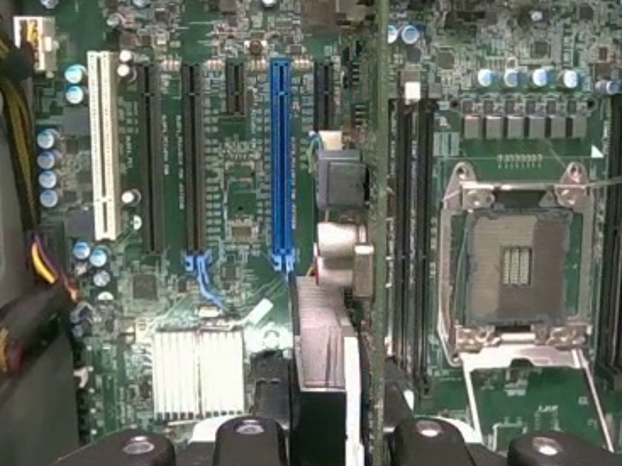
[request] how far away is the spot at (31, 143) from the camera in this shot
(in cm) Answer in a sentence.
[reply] From the lens, the spot at (31, 143) is about 29.8 centimeters away.
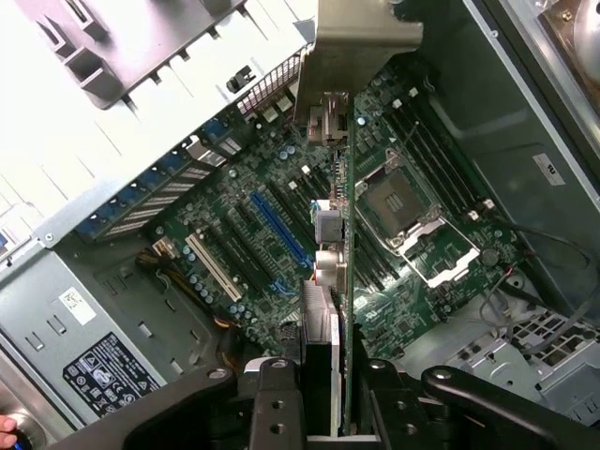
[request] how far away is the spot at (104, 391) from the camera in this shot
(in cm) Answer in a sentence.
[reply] From the lens, the spot at (104, 391) is about 26.4 centimeters away.
